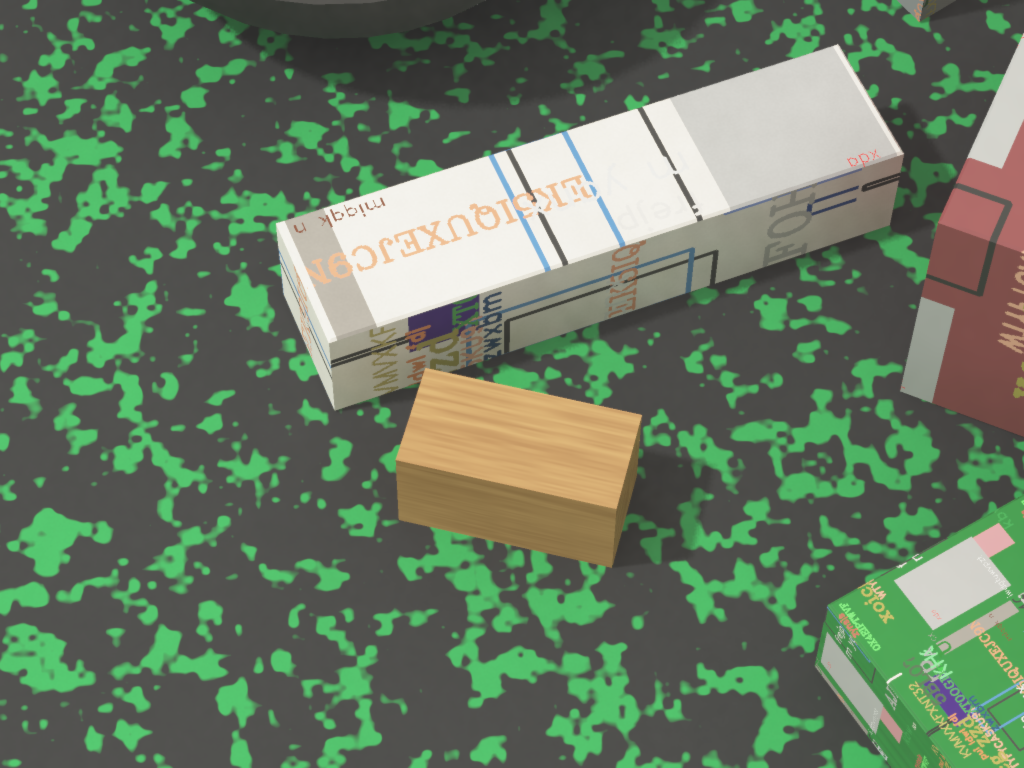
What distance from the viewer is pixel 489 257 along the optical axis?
814 millimetres

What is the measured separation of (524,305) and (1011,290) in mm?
140

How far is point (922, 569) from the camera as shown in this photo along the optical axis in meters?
0.760

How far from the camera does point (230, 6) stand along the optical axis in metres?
0.846

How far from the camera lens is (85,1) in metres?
0.912

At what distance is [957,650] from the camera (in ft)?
2.452

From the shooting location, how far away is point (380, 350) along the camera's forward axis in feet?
2.664

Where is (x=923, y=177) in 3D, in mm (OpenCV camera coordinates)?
(126, -63, 877)

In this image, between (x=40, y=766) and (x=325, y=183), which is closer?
(x=40, y=766)

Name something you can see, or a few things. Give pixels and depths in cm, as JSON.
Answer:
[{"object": "box", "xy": [587, 224], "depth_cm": 82.0}]

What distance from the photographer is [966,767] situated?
72.9cm

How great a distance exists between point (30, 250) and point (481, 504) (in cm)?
16.9

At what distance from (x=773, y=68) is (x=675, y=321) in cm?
8.1

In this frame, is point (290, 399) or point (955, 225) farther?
point (290, 399)

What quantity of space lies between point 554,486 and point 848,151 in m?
0.141

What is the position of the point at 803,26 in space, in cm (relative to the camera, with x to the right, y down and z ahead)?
(9.3, -11.4, 90.9)

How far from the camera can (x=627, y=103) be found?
2.924 ft
